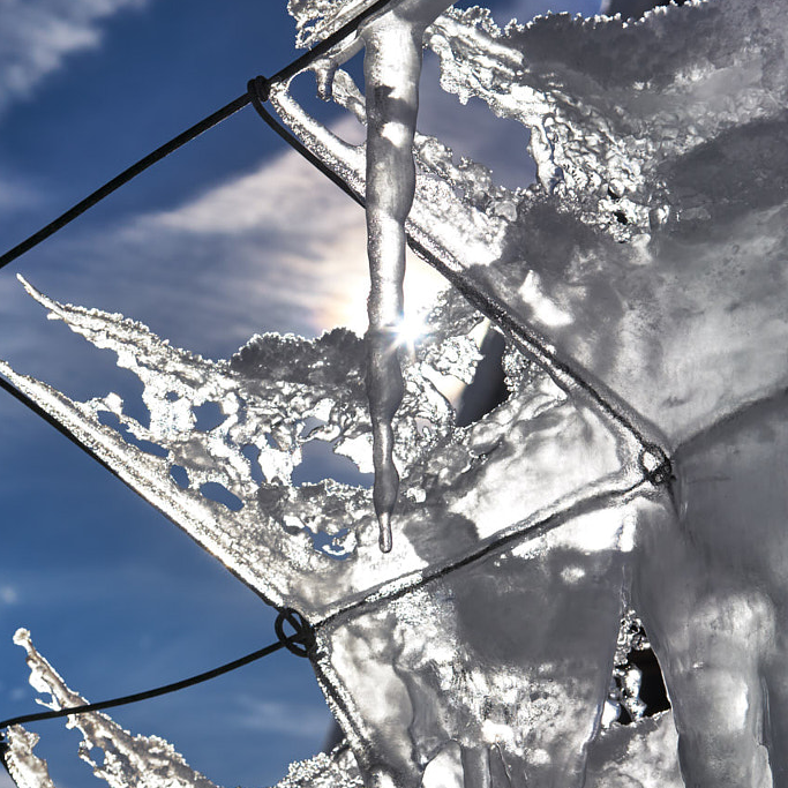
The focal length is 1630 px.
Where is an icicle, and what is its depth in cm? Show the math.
Location: (390, 235)
Edge pixels: (382, 549), (394, 14)
Size in pixels = sqrt((394 - 382)**2 + (549 - 14)**2) = 535 px
Real size ~ 17.0 cm
Distance = focal length * real size / size in pixels = 1630 * 17.0 / 535 = 51.8 cm
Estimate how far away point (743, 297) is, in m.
0.52
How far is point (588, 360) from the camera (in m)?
0.56
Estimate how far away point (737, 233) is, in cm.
51.1
